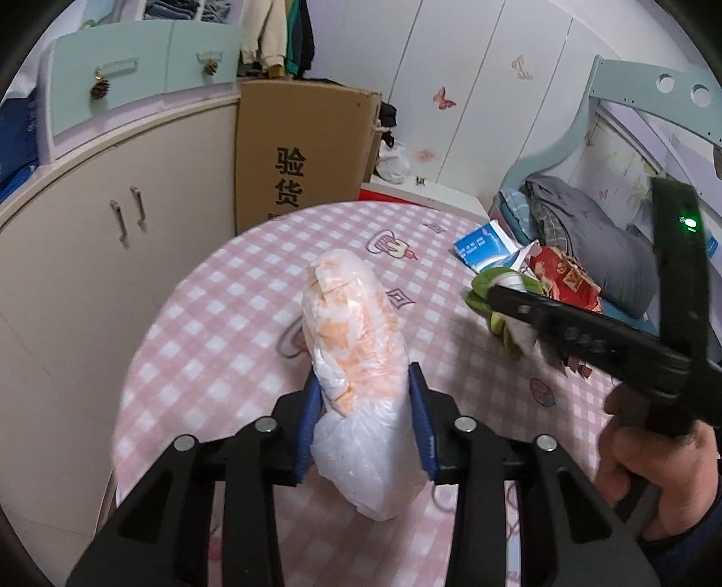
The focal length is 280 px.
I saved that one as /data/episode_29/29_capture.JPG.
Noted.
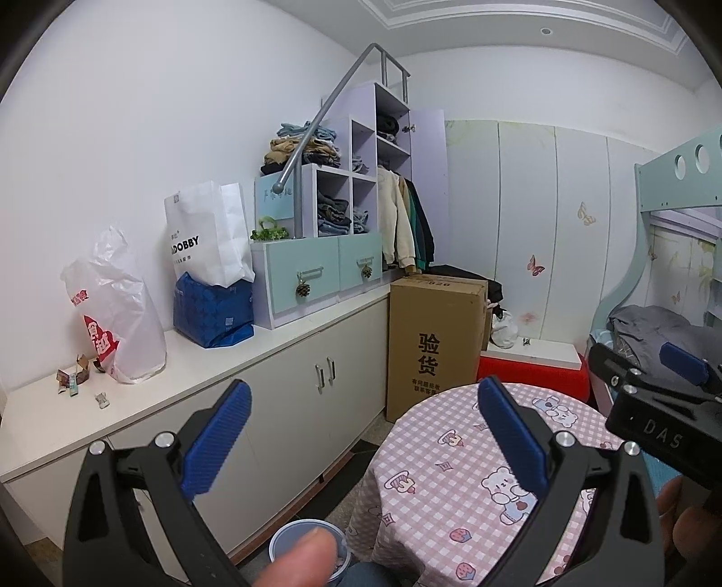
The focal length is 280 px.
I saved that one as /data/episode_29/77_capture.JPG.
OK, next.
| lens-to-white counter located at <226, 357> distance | 0.72 meters. |
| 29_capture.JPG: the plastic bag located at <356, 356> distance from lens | 0.11 meters. |
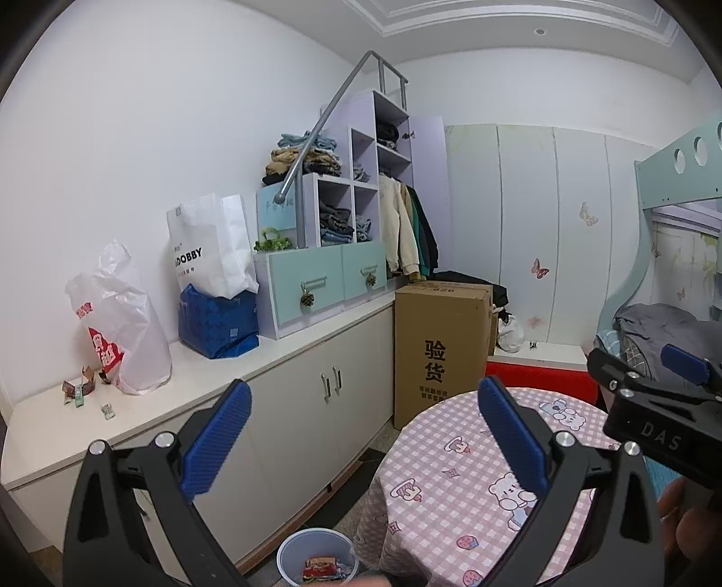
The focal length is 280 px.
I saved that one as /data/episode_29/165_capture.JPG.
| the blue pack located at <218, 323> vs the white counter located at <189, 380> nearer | The white counter. |
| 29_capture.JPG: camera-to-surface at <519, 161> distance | 1.27 meters. |
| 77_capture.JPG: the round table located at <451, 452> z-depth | 0.46 meters. |
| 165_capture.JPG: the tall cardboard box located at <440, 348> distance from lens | 1.28 meters. |
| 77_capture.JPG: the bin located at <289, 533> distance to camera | 0.64 meters. |
